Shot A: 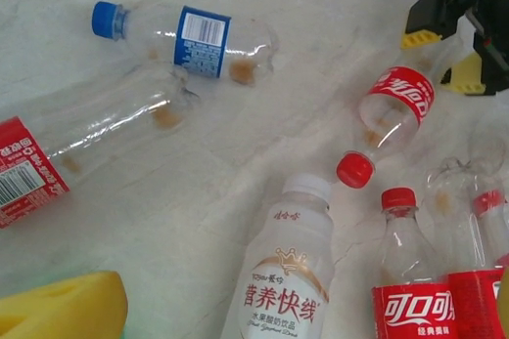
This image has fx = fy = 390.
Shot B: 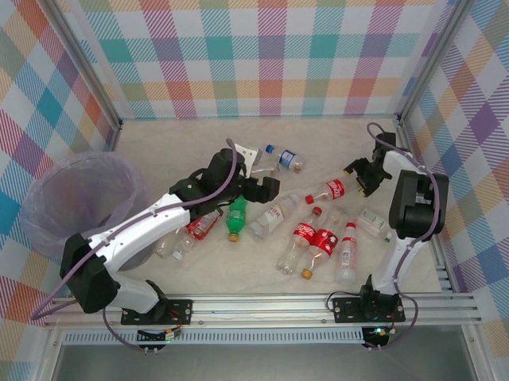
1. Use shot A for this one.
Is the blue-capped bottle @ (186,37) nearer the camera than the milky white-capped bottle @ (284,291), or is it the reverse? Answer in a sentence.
The milky white-capped bottle is nearer the lens.
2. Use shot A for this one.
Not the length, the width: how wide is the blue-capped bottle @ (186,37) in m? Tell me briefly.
Looks like 0.051 m.
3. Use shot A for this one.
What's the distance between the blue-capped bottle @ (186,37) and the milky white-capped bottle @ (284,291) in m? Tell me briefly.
Straight line: 0.218 m.
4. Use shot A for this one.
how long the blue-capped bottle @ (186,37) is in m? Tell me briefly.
around 0.155 m
